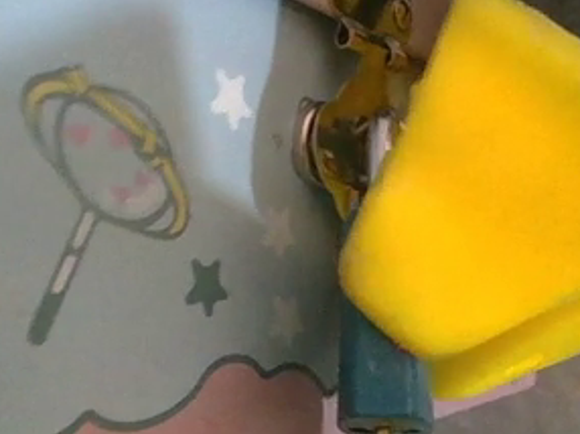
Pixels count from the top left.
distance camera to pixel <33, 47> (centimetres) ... 7.6
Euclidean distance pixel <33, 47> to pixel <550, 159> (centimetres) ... 5.0
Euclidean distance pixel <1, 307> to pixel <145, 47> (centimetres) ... 3.0
